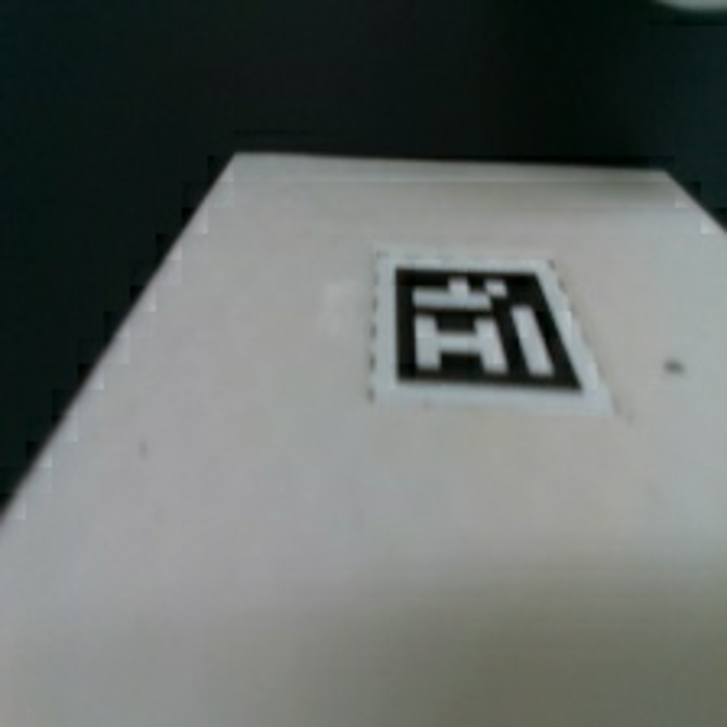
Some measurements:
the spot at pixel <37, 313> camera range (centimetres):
11.5
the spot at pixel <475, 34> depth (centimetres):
10.3
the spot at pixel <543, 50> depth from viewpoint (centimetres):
10.3
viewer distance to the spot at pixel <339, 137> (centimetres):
10.7
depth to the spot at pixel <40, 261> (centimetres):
11.3
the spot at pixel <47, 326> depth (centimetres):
11.5
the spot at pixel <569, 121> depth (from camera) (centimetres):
10.4
